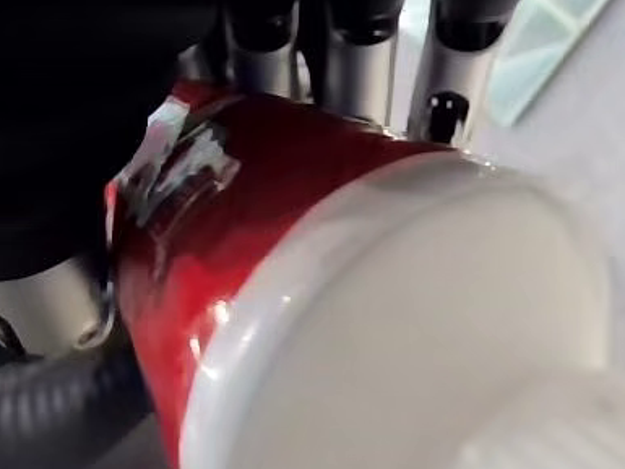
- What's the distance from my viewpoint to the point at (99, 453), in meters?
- 0.154m.
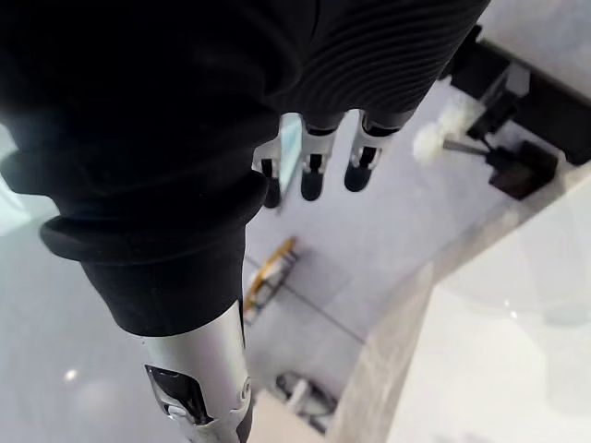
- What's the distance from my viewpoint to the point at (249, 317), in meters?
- 1.047m.
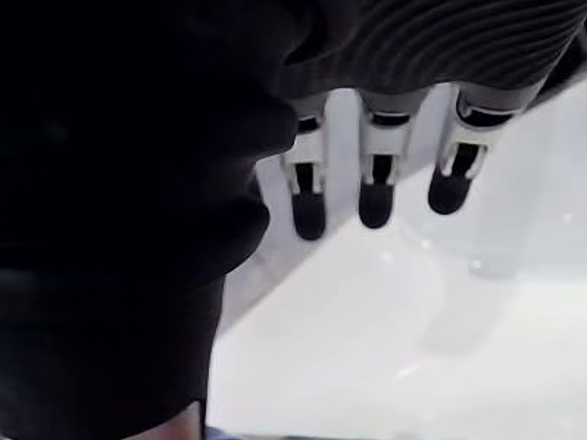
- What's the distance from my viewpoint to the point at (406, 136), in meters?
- 0.135m.
